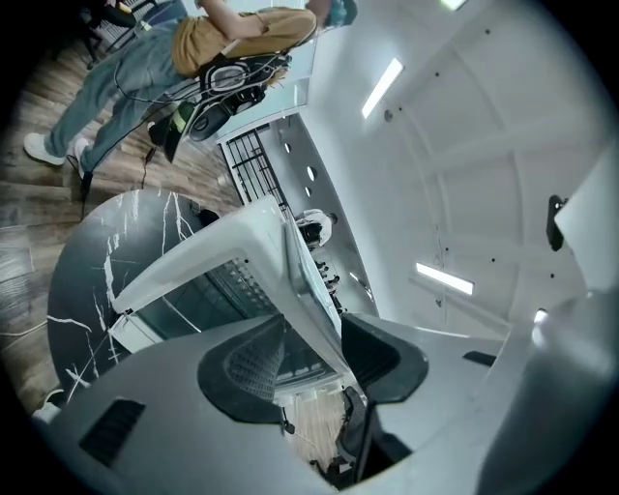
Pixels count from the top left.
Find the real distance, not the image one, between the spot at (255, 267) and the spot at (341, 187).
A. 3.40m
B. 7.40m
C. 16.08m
A
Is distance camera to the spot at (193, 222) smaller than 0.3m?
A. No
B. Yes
A
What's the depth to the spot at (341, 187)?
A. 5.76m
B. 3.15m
B
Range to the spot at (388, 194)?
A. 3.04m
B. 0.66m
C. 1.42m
A
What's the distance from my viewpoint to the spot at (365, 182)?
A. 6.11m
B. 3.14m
B
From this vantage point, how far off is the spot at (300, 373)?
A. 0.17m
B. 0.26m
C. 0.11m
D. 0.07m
B
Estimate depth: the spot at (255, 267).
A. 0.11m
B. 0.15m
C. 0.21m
A
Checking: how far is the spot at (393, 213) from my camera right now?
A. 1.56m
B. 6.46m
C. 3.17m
C
